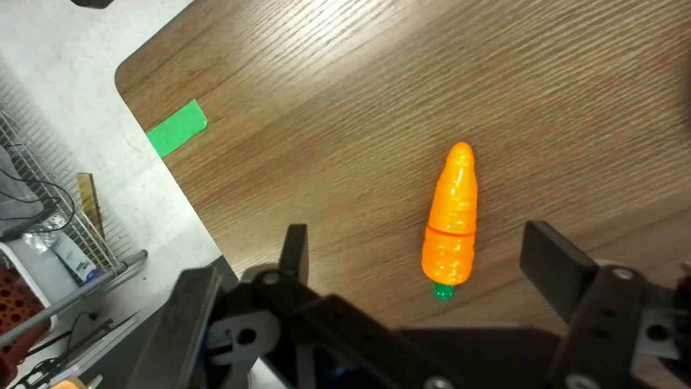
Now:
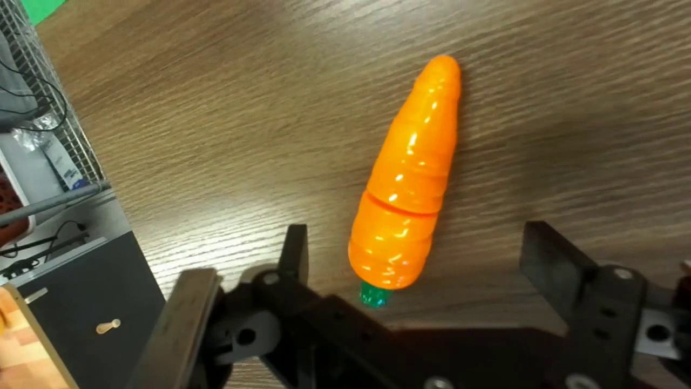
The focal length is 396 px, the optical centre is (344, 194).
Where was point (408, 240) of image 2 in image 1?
[461, 251]
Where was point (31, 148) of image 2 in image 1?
[43, 249]
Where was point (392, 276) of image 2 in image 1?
[455, 276]
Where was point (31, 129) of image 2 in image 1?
[41, 231]
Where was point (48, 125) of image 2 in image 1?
[58, 224]
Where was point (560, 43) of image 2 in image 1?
[522, 125]
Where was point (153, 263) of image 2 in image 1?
hidden
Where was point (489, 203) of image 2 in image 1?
[501, 220]
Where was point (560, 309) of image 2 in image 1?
on the gripper
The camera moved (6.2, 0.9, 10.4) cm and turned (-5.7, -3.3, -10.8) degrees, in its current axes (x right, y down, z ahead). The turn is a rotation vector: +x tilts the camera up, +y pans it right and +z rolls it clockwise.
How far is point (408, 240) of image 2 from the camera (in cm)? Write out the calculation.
In image 1: (461, 251)
Lens distortion: small
With the camera's turn undone = (461, 251) rotated by (5.7, 3.3, 10.8) degrees = (475, 235)
Parallax in x = 475 - 408 = 67 px
Pixels from centre = 475 - 344 = 131 px
Depth = (focal length * move right - pixels from centre * move ahead) / parallax = (396 * 6.2 - 131 * 10.4) / 67 = (2455.2 - 1362.4) / 67 = 1092.8 / 67 = 16.3 cm
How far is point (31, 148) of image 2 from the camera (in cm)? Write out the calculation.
In image 1: (43, 249)
Lens distortion: small
With the camera's turn undone = (43, 249) rotated by (5.7, 3.3, 10.8) degrees = (77, 155)
Parallax in x = 77 - 31 = 46 px
Pixels from centre = 77 - 344 = -267 px
Depth = (focal length * move right - pixels from centre * move ahead) / parallax = (396 * 6.2 - (-267) * 10.4) / 46 = (2455.2 - (-2776.8)) / 46 = 5232 / 46 = 113.7 cm
